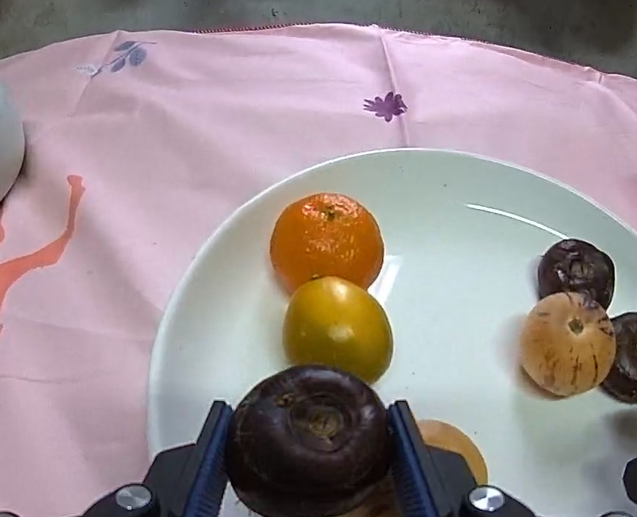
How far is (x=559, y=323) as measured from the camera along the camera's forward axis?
0.157 meters

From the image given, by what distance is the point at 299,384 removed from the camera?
110 millimetres

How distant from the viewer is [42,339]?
6.83 inches

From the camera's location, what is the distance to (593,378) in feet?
0.488

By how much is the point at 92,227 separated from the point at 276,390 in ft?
0.517

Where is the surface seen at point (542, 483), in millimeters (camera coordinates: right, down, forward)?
(87, 85, 145)

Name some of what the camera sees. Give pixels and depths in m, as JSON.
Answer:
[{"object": "plate", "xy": [457, 180], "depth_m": 0.231}]

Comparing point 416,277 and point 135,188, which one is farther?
point 135,188

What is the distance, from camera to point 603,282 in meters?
0.188

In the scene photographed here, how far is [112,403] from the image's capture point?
159mm

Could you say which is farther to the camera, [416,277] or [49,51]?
[49,51]

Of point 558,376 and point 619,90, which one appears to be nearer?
point 558,376

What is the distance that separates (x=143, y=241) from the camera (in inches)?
8.28

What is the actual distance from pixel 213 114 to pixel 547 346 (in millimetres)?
236

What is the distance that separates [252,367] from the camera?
168 millimetres

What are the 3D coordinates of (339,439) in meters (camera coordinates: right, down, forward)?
(0.005, 0.041, 0.100)

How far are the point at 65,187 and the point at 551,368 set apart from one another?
0.856 ft

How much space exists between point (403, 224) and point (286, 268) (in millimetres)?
73
